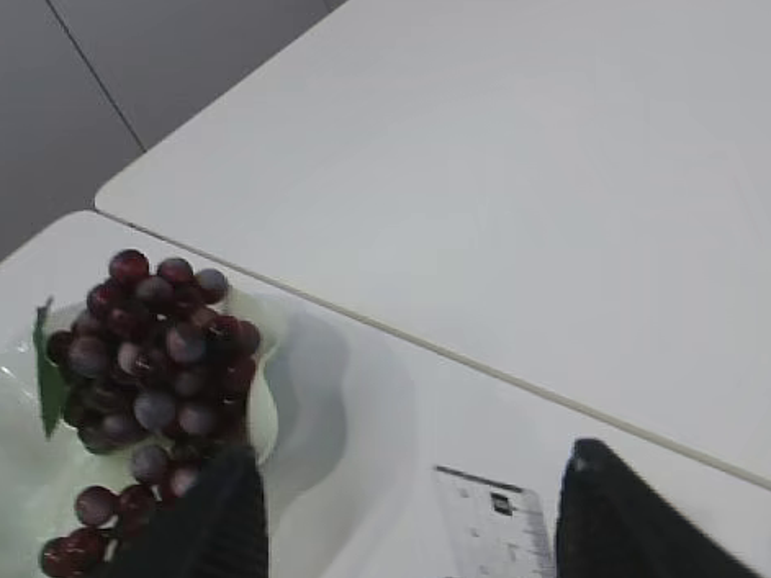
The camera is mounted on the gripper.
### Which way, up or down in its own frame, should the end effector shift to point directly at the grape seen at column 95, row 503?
Down

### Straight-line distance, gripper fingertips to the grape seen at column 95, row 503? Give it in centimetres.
Roughly 30.4 cm

